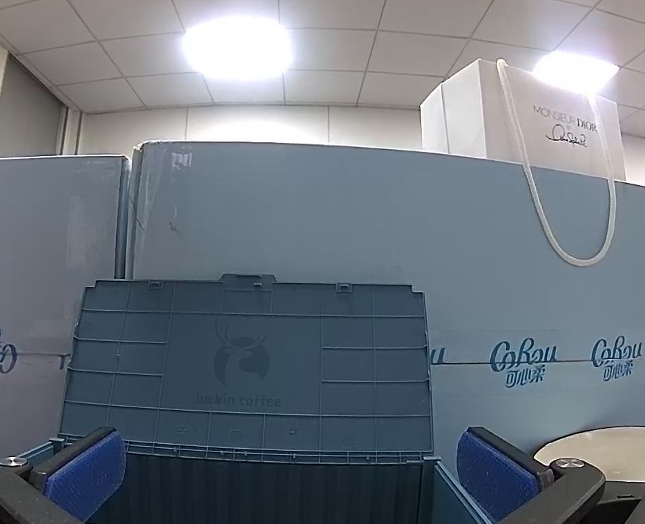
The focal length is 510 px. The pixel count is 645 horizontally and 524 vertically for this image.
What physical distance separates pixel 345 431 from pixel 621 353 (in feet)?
0.778

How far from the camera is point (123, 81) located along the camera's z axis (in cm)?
361.5

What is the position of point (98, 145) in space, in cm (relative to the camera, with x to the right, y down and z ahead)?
(-190.5, -103.9, 408.8)

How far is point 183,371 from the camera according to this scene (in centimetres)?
27.5

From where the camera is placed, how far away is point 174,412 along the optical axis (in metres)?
0.262

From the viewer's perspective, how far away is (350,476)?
0.814ft

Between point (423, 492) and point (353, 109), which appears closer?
point (423, 492)

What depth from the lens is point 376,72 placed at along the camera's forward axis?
3.573m

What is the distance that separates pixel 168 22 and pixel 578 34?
2.542 m

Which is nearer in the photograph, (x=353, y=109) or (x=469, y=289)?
(x=469, y=289)

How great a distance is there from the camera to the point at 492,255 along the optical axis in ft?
1.110

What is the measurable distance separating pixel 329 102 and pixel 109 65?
1769mm

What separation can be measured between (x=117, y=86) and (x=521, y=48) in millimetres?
2984

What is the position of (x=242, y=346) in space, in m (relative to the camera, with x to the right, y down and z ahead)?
(-0.045, 0.047, 0.284)

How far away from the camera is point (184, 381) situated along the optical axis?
27.2 centimetres

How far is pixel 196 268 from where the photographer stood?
31.0 cm

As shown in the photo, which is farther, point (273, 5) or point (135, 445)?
point (273, 5)

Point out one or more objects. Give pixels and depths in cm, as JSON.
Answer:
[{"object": "open dark blue storage box", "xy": [279, 512], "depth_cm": 24.5}, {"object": "white bowl", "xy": [613, 453], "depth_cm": 29.5}, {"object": "white paper bag", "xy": [523, 119], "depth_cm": 37.6}]
